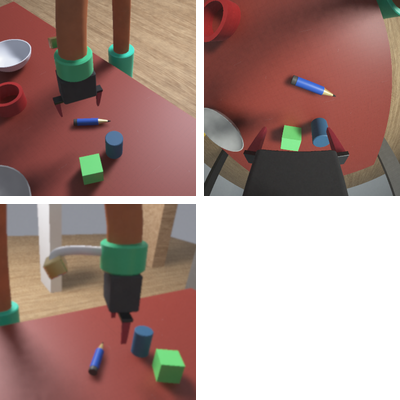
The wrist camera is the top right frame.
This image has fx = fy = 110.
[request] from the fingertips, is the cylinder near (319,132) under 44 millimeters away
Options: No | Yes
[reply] No
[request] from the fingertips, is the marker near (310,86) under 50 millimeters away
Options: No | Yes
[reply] No
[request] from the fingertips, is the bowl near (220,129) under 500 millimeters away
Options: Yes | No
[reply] Yes
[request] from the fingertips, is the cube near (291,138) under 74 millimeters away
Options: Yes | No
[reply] No
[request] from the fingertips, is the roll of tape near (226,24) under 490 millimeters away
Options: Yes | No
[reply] Yes
